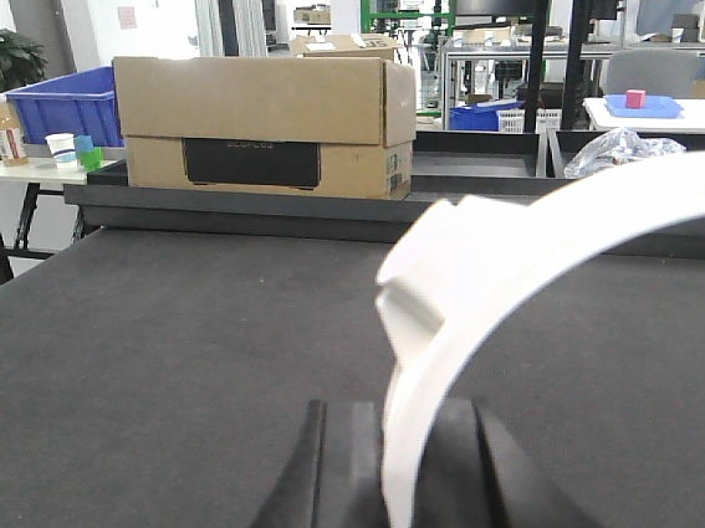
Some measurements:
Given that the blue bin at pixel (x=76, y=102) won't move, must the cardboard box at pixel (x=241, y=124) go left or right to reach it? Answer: left
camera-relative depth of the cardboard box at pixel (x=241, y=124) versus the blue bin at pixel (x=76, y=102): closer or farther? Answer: closer
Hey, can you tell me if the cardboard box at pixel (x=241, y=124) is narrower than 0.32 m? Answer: yes
